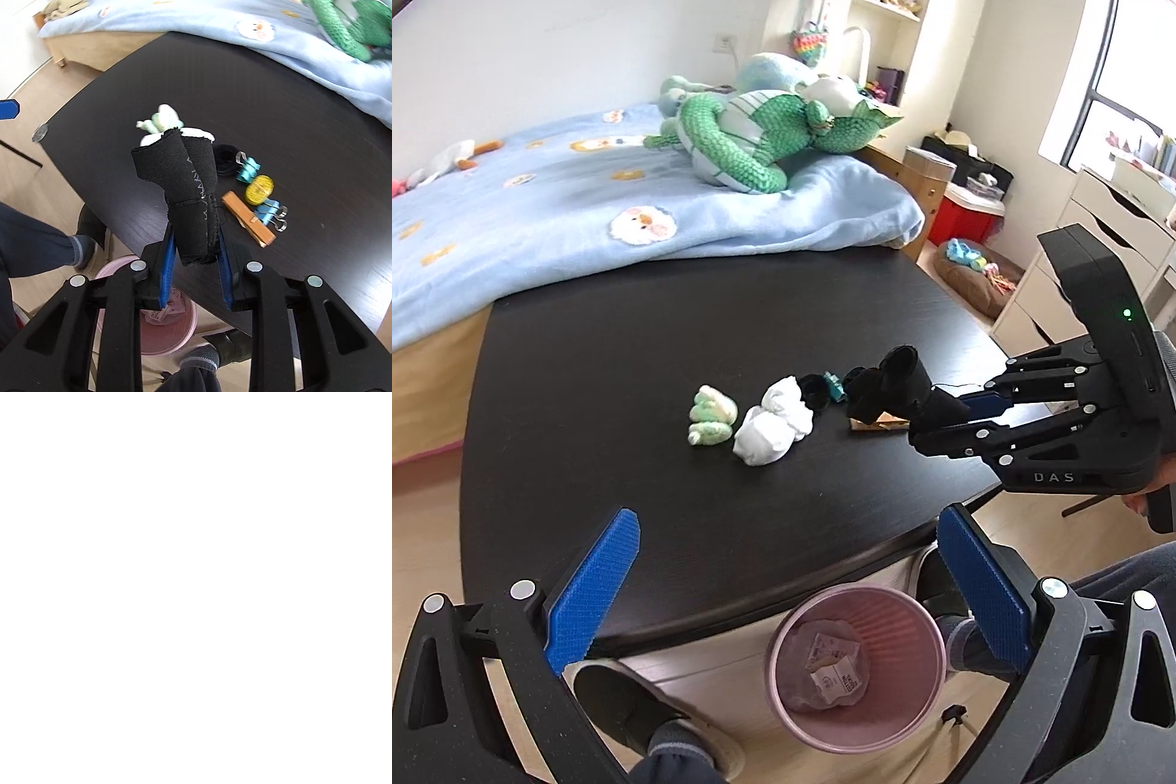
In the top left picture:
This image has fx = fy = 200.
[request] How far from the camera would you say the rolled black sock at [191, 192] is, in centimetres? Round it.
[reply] That's 10 cm.
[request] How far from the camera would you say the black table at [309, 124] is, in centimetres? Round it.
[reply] That's 24 cm.
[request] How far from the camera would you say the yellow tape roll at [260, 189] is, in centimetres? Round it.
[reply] That's 19 cm.
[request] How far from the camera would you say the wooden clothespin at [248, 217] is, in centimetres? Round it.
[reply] That's 18 cm.
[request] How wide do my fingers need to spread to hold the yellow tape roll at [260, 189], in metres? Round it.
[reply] About 0.02 m, judging by the image.
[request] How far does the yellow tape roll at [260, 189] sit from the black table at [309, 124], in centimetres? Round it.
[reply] Around 14 cm.
